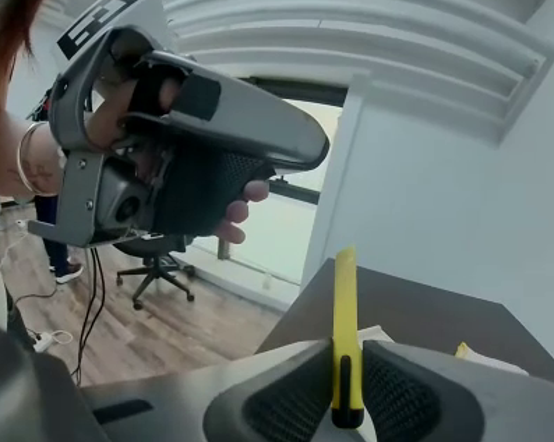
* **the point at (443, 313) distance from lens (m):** 0.502
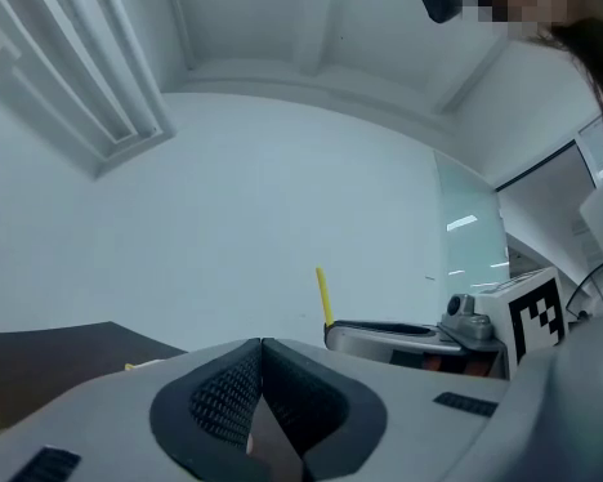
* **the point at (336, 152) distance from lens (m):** 1.370
